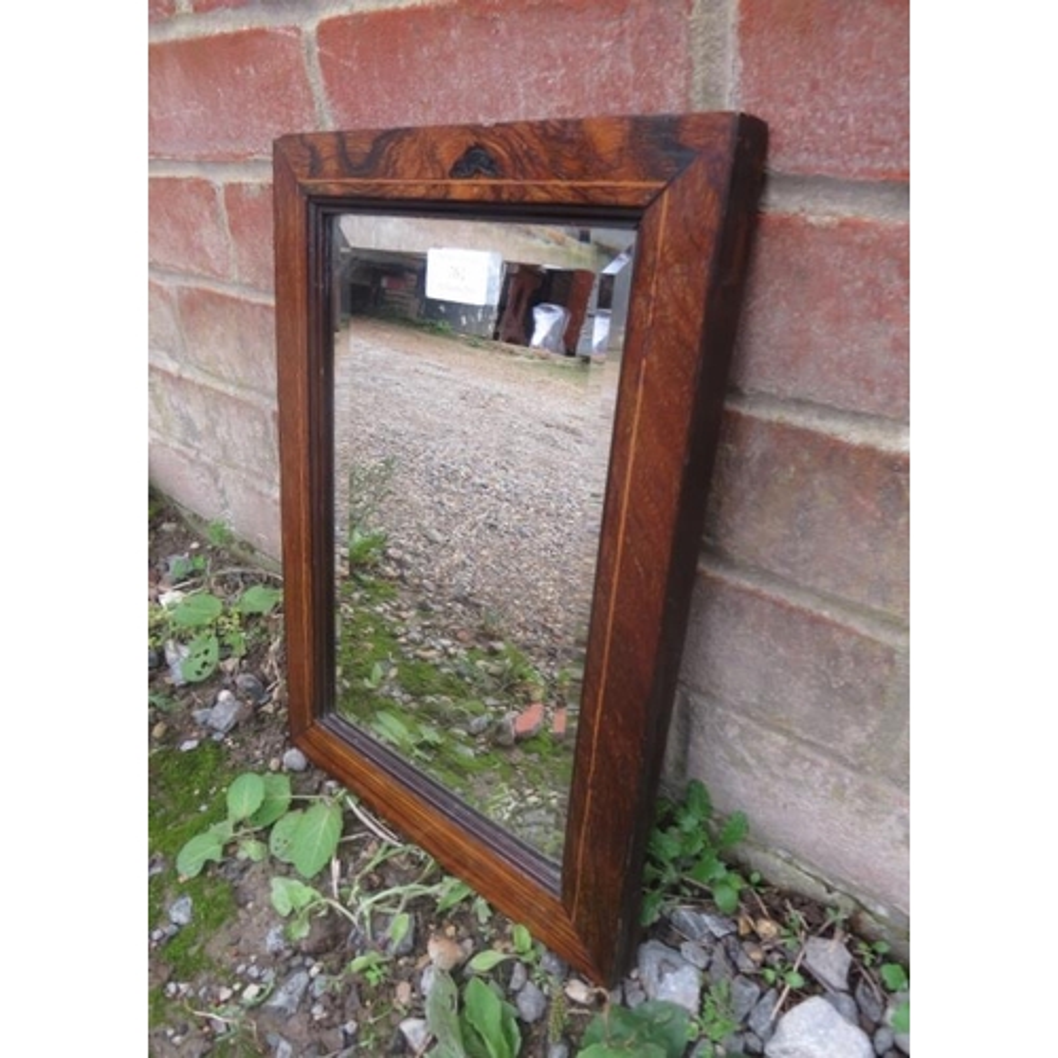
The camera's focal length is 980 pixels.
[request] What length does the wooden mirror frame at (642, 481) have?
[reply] Maybe 33.0 centimeters.
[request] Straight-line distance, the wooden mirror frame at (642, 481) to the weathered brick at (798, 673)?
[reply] roughly 12.8 centimeters
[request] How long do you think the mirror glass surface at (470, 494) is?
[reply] Estimated 28.5 centimeters.
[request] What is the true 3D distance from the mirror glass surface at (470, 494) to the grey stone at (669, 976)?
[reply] Best guess: 24.2 centimeters.
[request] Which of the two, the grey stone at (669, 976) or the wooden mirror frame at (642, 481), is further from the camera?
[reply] The grey stone is deeper.
